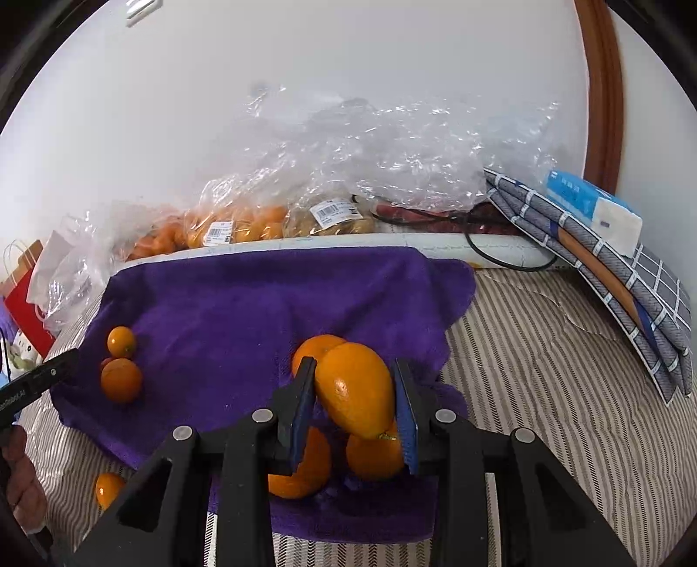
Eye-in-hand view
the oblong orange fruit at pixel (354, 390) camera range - 93 mm.
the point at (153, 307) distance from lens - 245 mm.
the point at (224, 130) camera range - 317 mm.
